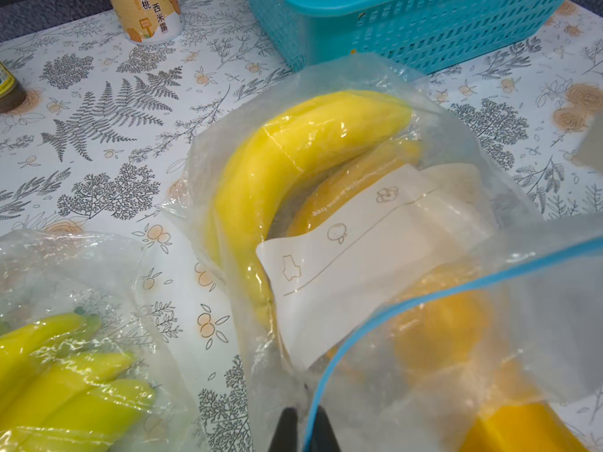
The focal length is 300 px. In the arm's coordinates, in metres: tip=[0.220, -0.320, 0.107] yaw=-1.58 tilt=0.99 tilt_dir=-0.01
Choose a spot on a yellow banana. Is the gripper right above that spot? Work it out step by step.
Yellow banana: at (282, 170)
Spot straight below the gripper: (298, 420)
Offset right in the picture ≈ -0.009 m
Offset up in the picture ≈ 0.118 m
Picture right, in the arm's axes = (cos(yaw), sin(yaw)) = (cos(-1.58), sin(-1.58)) = (-0.009, -1.000)
Picture up, in the arm's axes = (-sin(yaw), cos(yaw)) = (1.000, -0.009)
Move = offset right · picture right + offset up · picture up = -0.009 · (-0.009, -1.000) + 0.118 · (1.000, -0.009) = (0.118, 0.008) m
Target = tip + move = (0.220, -0.320) + (0.118, 0.008) = (0.338, -0.312) m
Length of the move = √(0.118² + 0.008²) = 0.118 m
Lined up (within 0.02 m)? 0.118 ≥ 0.02, so no
